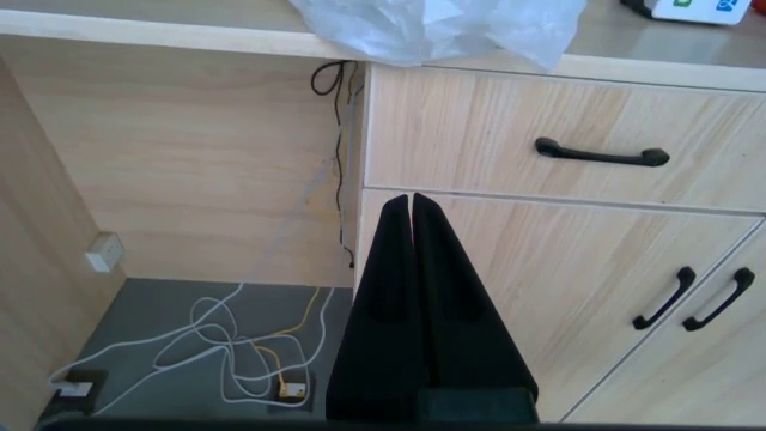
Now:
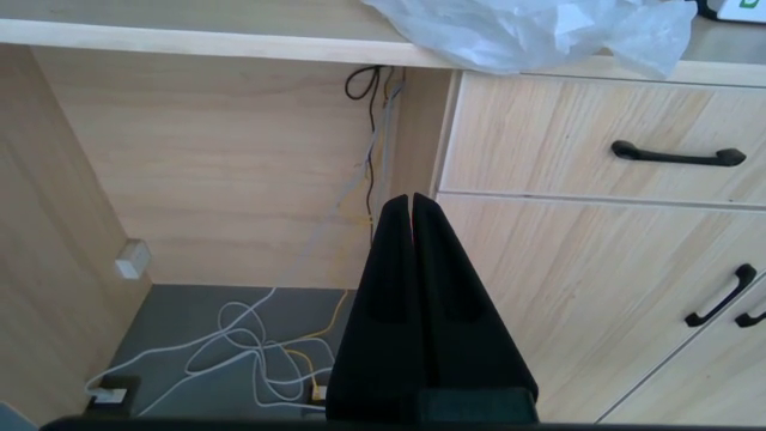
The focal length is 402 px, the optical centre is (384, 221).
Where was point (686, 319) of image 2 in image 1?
[633, 321]
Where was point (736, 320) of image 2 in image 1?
[684, 323]
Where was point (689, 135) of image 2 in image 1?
[613, 134]
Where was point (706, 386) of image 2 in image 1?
[663, 389]
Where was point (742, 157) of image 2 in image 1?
[666, 157]
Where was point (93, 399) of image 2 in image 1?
[58, 392]
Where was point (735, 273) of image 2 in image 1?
[676, 276]
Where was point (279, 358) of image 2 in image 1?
[248, 354]
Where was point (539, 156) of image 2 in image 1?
[462, 152]
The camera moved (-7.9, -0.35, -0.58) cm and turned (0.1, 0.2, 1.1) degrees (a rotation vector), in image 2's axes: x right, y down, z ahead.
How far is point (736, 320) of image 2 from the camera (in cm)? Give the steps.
Same point in image 1: (684, 323)
Lens distortion: small
With the camera's turn undone = (684, 323) rotated by (-0.1, -0.2, -1.1) degrees = (684, 318)
Parallax in x = 684 − 736 = -52 px
Pixels from centre = 684 − 384 = 300 px
Depth = (focal length × move right − pixels from centre × move ahead) ÷ parallax = (402 × (-7.9) − 300 × (-0.58)) ÷ (-52) = (-3175.8 − (-174)) ÷ (-52) = -3001.8 ÷ (-52) = 57.7 cm
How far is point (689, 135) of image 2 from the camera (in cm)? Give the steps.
Same point in image 1: (613, 134)
Lens distortion: small
With the camera's turn undone = (613, 134) rotated by (-0.1, -0.2, -1.1) degrees = (609, 131)
Parallax in x = 609 − 689 = -80 px
Pixels from centre = 609 − 384 = 225 px
Depth = (focal length × move right − pixels from centre × move ahead) ÷ parallax = (402 × (-7.9) − 225 × (-0.58)) ÷ (-80) = (-3175.8 − (-130.5)) ÷ (-80) = -3045.3 ÷ (-80) = 38.1 cm
